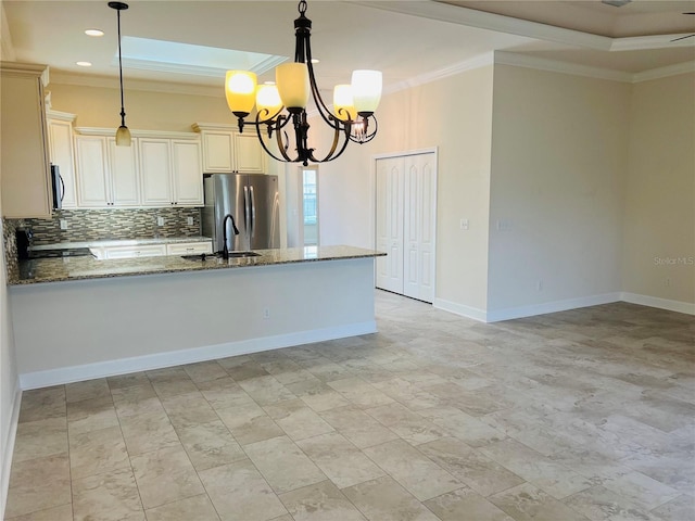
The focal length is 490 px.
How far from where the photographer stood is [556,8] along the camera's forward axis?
181 inches

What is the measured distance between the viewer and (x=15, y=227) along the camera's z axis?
4828 millimetres

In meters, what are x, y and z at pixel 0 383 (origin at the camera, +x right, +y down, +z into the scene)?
(-1.89, 0.67, 2.67)

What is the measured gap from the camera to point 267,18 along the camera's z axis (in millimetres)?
4012

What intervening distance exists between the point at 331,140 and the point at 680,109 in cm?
502

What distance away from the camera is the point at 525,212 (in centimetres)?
563

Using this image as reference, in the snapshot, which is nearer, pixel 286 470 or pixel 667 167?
pixel 286 470

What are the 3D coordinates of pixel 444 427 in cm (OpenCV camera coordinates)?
(61, 105, 308)

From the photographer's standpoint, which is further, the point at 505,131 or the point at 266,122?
the point at 505,131

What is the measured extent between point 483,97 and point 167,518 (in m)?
4.84

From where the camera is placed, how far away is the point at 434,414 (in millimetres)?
3258

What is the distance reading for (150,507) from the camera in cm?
231

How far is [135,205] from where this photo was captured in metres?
6.46

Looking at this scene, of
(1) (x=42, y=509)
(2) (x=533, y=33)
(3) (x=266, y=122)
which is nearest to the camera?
(1) (x=42, y=509)

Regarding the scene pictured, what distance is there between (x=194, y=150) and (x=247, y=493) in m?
5.38

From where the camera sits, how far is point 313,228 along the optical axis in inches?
414

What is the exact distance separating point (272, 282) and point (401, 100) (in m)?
3.34

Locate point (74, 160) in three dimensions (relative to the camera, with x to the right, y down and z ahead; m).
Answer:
(-3.37, -1.24, 6.04)

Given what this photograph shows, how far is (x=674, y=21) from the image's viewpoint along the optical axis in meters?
4.82

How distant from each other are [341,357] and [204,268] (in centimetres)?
143

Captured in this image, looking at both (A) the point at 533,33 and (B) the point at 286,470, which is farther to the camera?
(A) the point at 533,33

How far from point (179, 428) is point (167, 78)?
497cm

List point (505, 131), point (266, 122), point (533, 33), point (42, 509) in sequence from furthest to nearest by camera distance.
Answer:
point (505, 131) > point (533, 33) > point (266, 122) > point (42, 509)
